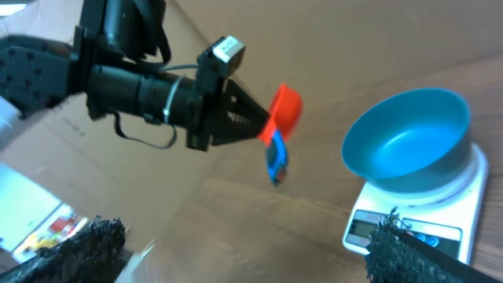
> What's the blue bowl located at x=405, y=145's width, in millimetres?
approx. 163 mm
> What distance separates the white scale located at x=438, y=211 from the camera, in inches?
approx. 12.6 in
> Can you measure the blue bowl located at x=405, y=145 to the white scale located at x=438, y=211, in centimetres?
approx. 12.0 cm
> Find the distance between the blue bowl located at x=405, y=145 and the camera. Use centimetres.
approx. 40.6 cm
